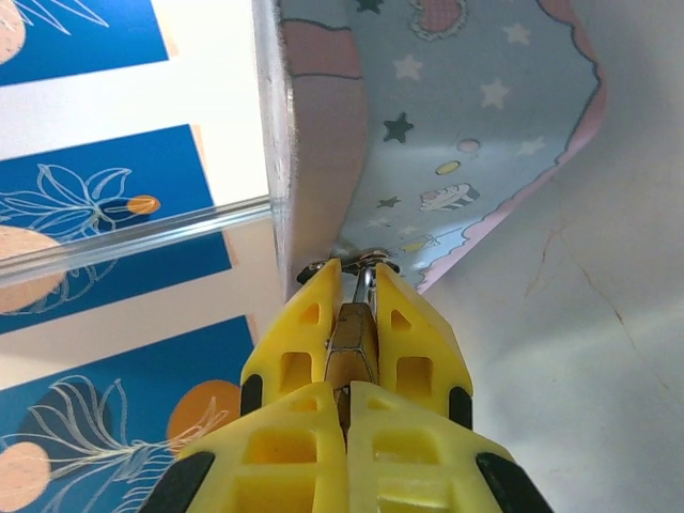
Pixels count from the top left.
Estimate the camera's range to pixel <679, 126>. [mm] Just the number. 101
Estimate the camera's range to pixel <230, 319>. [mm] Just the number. 857
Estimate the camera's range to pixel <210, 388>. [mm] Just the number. 794
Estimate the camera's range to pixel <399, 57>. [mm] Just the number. 85
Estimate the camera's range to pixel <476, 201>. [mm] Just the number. 122
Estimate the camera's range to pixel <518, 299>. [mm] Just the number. 183
